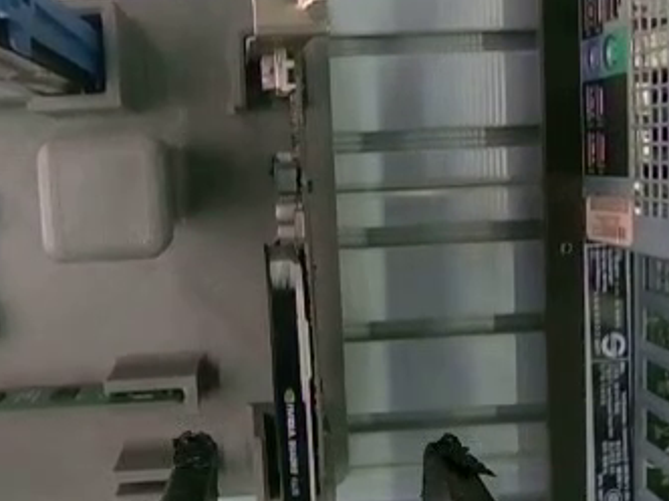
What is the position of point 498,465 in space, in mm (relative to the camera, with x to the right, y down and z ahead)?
(71, 93, 352)

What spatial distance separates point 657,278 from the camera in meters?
0.278

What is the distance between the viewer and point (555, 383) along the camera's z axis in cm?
33.5

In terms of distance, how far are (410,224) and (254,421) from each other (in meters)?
0.104

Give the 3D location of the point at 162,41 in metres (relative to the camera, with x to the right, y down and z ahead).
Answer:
(-0.069, -0.084, 0.312)

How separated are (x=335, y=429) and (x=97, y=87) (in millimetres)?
170

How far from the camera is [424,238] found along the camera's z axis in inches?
13.29

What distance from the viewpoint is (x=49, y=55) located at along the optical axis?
8.67 inches

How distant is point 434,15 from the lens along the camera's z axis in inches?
12.87

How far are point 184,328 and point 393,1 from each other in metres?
0.161

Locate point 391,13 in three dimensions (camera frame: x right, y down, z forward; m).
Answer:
(0.023, -0.098, 0.325)

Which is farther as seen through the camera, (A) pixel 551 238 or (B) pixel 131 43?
(A) pixel 551 238

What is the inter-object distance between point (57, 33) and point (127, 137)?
0.065m

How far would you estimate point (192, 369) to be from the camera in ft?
1.028

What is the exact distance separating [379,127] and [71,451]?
185 mm

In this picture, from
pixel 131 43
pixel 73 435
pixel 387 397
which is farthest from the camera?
pixel 387 397

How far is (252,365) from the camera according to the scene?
1.087ft

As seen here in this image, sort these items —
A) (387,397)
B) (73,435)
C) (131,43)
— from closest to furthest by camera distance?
(131,43) → (73,435) → (387,397)

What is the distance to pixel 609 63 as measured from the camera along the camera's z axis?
0.295 meters

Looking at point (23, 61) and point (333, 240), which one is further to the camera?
point (333, 240)

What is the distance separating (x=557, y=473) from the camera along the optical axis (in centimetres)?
33.9

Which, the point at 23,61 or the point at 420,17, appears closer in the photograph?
the point at 23,61

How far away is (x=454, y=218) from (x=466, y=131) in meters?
0.037
